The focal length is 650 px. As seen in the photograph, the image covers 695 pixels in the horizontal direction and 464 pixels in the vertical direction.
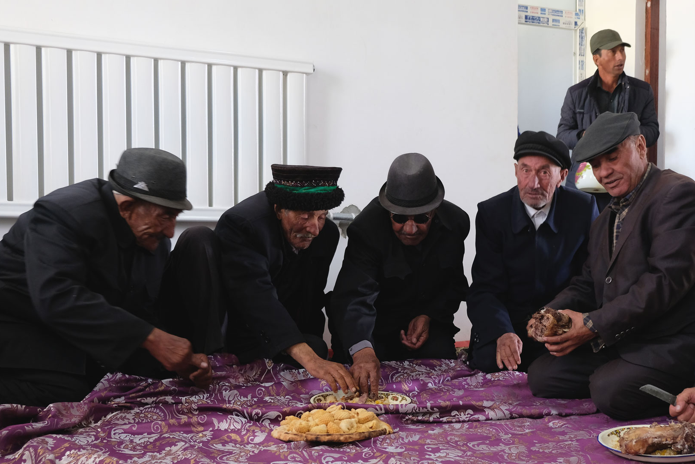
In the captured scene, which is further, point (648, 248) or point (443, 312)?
point (443, 312)

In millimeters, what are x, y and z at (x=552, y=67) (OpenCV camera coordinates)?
(2149, -1716, 6790)

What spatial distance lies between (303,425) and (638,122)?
5.98 ft

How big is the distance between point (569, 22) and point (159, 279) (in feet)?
18.6

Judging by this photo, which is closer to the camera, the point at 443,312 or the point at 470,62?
the point at 443,312

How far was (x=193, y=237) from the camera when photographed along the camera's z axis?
290 cm

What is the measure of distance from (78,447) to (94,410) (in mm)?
370

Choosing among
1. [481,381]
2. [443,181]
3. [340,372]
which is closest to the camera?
[340,372]

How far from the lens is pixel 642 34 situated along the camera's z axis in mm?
6487

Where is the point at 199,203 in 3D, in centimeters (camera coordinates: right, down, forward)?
(-89, -17, 392)

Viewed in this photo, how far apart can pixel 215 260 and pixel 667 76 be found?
4990 millimetres

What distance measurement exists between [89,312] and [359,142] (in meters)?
2.47

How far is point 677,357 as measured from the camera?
2.43m

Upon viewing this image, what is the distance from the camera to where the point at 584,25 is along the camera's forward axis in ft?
22.7

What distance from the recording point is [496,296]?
334 cm

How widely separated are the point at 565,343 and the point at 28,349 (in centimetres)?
206

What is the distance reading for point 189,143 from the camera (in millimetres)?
3885

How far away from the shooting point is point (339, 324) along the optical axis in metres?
2.92

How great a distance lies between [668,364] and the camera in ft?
7.97

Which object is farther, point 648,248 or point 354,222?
point 354,222

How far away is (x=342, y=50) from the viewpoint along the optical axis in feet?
14.3

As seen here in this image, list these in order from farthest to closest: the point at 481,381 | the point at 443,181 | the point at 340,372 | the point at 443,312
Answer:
the point at 443,181 > the point at 443,312 > the point at 481,381 > the point at 340,372

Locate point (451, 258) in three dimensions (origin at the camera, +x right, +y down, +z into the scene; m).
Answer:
(0.55, 0.14, 3.42)
